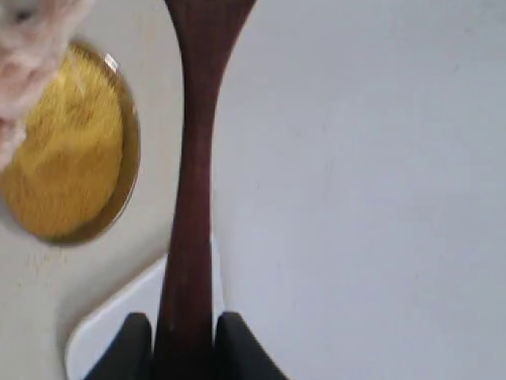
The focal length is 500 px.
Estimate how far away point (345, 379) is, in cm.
60.2
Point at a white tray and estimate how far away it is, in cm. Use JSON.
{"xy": [102, 334], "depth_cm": 48.7}
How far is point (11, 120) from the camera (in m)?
0.235
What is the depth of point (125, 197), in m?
0.402
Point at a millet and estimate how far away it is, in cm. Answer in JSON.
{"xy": [68, 147], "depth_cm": 37.3}
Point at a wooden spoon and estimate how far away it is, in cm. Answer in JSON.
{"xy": [193, 198], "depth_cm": 11.1}
